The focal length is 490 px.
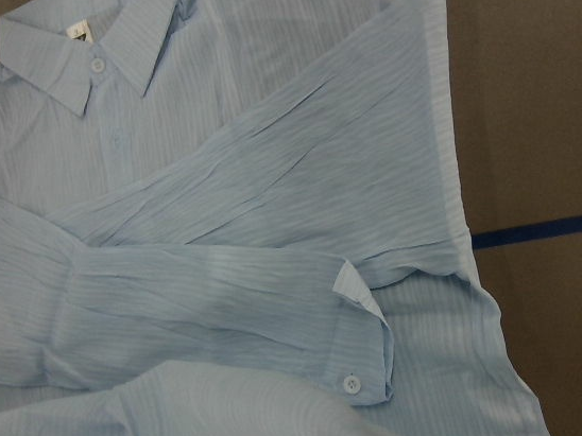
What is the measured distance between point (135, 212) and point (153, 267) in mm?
49

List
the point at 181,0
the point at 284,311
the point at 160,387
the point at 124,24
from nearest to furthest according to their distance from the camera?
the point at 160,387
the point at 284,311
the point at 181,0
the point at 124,24

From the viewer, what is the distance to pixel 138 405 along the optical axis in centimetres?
24.2

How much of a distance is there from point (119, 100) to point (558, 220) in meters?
0.346

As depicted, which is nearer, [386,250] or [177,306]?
[386,250]

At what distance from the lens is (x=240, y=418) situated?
0.199 m

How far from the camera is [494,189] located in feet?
1.004

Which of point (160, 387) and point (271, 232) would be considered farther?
point (271, 232)

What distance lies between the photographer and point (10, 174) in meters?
0.470

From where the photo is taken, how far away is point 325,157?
1.142 ft

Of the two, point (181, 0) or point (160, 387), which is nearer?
point (160, 387)

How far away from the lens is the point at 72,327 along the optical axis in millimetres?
433

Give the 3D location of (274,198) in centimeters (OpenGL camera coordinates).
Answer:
(-1.2, 1.4, -36.3)

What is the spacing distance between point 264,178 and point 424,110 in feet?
0.408

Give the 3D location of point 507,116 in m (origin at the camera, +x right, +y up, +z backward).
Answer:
(0.135, 0.064, -0.303)

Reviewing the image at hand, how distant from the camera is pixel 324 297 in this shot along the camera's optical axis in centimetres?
34.7

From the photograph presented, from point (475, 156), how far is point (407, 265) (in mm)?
83

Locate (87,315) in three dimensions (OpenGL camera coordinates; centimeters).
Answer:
(-17.4, -8.4, -42.6)

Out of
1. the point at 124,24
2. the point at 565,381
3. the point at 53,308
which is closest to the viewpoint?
the point at 565,381

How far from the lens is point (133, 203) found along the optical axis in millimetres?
413

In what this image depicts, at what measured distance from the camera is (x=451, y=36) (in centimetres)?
31.5

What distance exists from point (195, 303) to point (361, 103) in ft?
0.641
